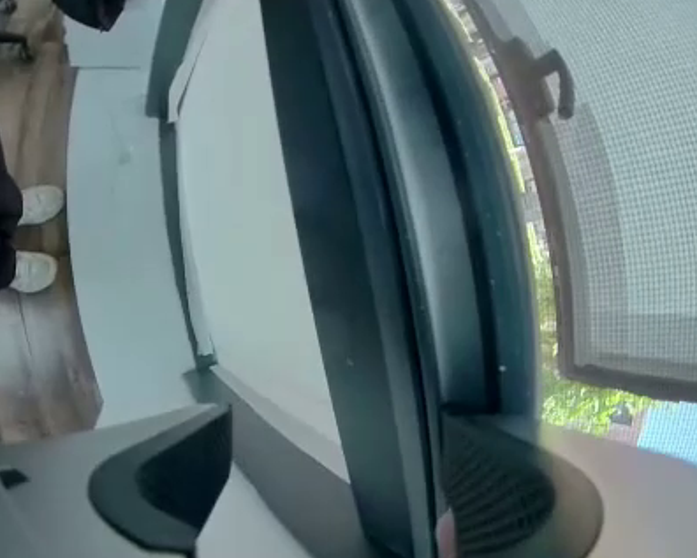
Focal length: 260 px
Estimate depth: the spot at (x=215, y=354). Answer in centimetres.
Roughly 78.0 cm.
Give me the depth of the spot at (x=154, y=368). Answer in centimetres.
Roughly 66.8 cm.
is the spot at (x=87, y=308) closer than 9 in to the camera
No.
